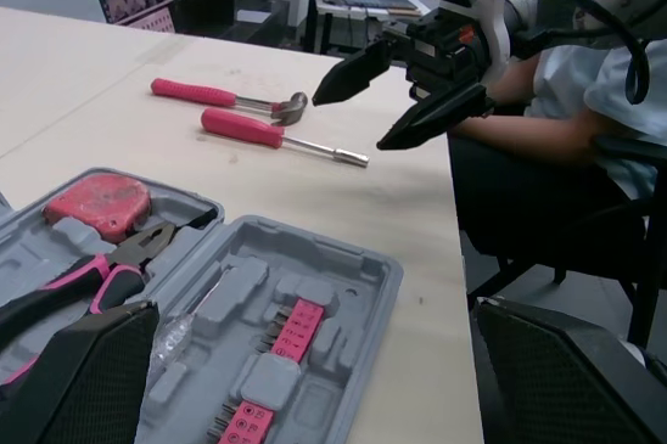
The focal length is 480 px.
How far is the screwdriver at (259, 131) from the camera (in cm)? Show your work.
Physical size ≈ 16.8 cm
Edge pixels: (201, 117), (367, 159)
Size in the image = √((367 - 201)² + (159 - 117)²) = 171 px
Depth = focal length × physical size / size in the image = 480 × 16.8 / 171 = 47.2 cm
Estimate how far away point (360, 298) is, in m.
0.295
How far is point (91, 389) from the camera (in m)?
0.069
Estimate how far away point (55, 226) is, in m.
0.310
